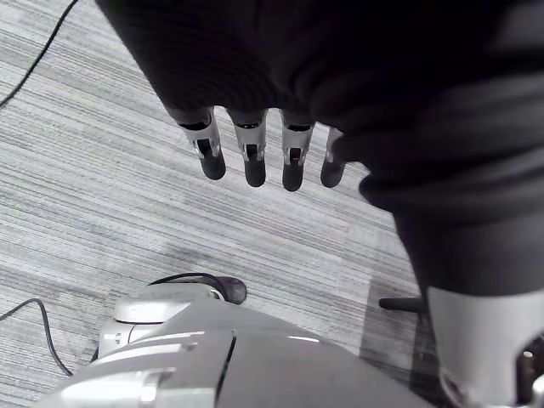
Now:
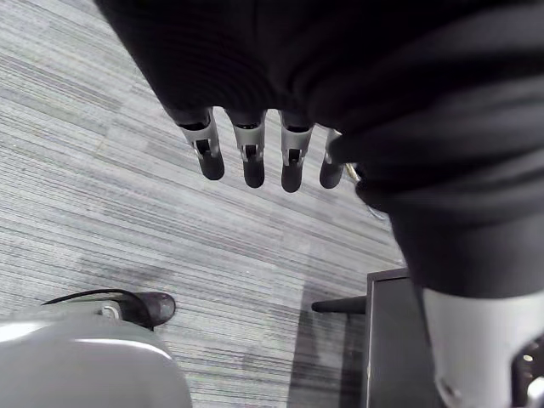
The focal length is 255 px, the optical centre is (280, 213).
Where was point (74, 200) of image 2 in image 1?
[160, 190]
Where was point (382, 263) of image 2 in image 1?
hidden
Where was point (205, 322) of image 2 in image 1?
[273, 309]
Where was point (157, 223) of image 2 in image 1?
[229, 213]
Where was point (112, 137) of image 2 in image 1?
hidden
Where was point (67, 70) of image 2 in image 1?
hidden
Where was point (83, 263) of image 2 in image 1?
[169, 248]
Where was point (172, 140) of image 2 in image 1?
hidden
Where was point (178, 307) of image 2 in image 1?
[248, 292]
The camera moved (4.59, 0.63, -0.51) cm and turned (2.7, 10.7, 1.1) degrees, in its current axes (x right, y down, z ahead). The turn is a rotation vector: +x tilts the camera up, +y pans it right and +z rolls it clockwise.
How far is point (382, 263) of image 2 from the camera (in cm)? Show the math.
Same point in image 1: hidden, so can't triangulate
Estimated depth ~ 81.2 cm
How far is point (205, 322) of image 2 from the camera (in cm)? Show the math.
Same point in image 1: (273, 309)
Lens distortion: small
With the camera's turn undone = (273, 309) rotated by (-2.7, -10.7, -1.1) degrees = (226, 326)
Disparity in x = 226 - 205 = 21 px
Pixels from centre = 226 - 280 = -54 px
Depth = (focal length * move right - pixels from centre * move ahead) / disparity = (255 * 4.59 - (-54) * (-0.51)) / 21 = (1170.45 - 27.54) / 21 = 1142.91 / 21 = 54.4 cm
